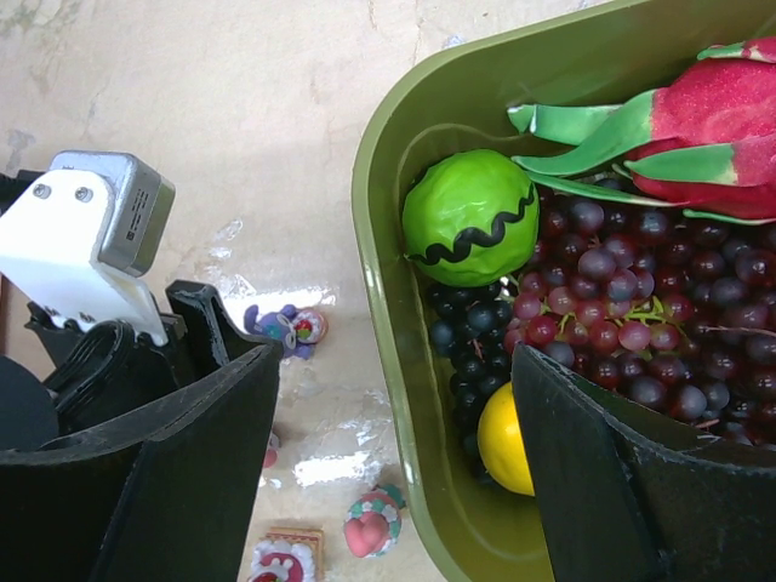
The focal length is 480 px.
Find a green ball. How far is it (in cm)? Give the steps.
Location: (469, 218)
Edges: (404, 228), (537, 209)
Size in pixels = sqrt((537 - 404)^2 + (228 - 209)^2) = 134 px
Physical size: about 7.5 cm
Distance = focal length * physical size / size in pixels = 480 * 7.5 / 134 = 26.9 cm
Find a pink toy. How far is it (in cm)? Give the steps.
Location: (372, 526)
Edges: (348, 515), (400, 526)
Size in pixels = sqrt((400 - 348)^2 + (526 - 515)^2) = 53 px
Physical size: about 3.8 cm
Distance = focal length * physical size / size in pixels = 480 * 3.8 / 53 = 34.4 cm
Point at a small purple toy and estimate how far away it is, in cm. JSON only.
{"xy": [297, 327], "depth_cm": 37.8}
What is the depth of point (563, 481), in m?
0.104
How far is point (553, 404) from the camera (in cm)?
10.9
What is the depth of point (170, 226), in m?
0.430
